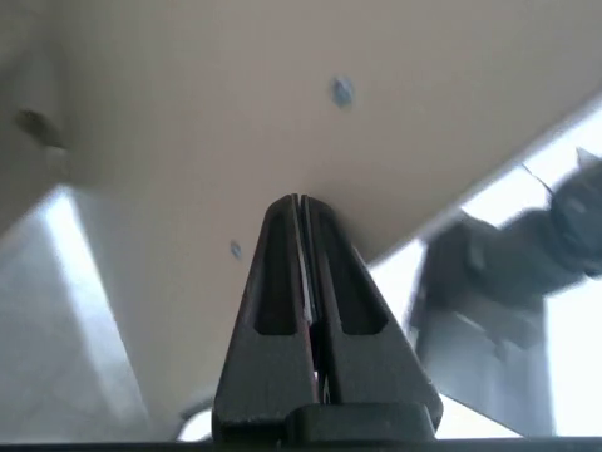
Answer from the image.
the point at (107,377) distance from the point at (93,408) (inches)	1.9
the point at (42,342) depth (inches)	23.6
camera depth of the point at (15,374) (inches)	22.2
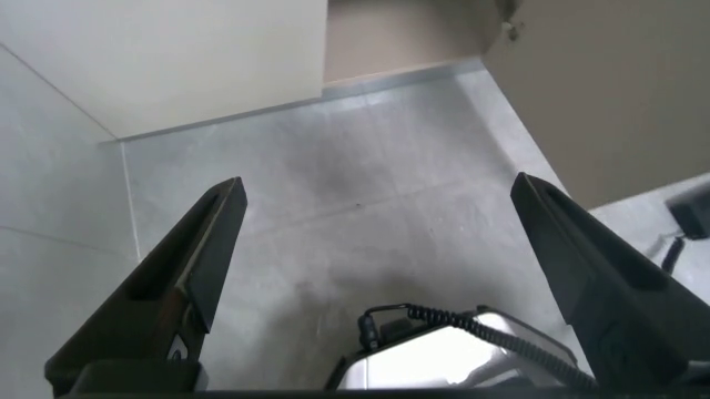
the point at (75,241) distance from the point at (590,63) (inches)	33.1
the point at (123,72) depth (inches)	20.9
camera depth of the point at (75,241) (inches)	20.7
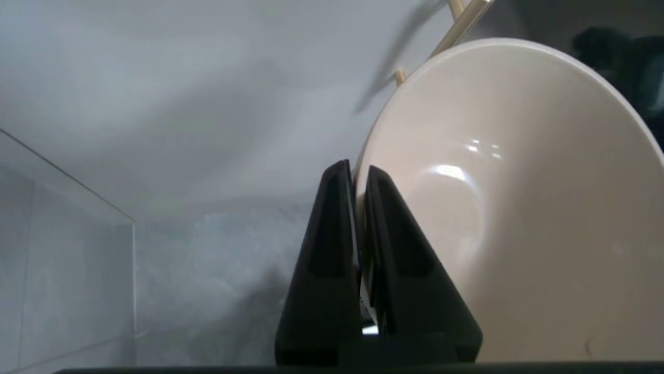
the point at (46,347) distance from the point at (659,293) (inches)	21.9
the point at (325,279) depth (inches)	2.9
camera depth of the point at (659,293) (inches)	4.9
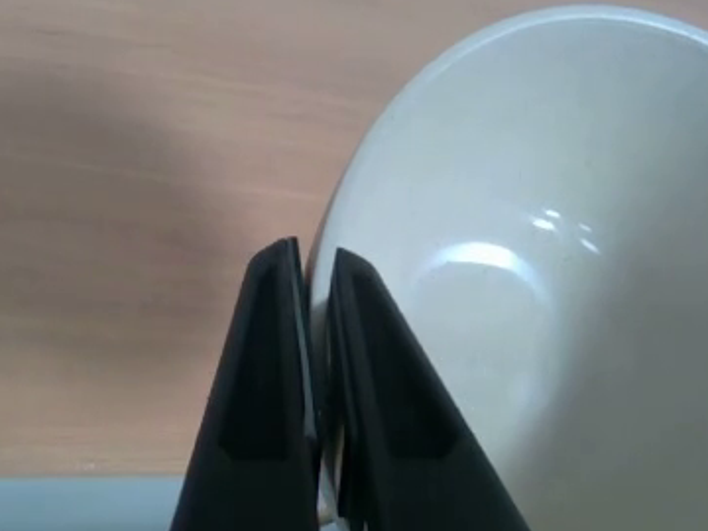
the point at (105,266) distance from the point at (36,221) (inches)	1.4
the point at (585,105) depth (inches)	5.8
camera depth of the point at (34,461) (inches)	8.6
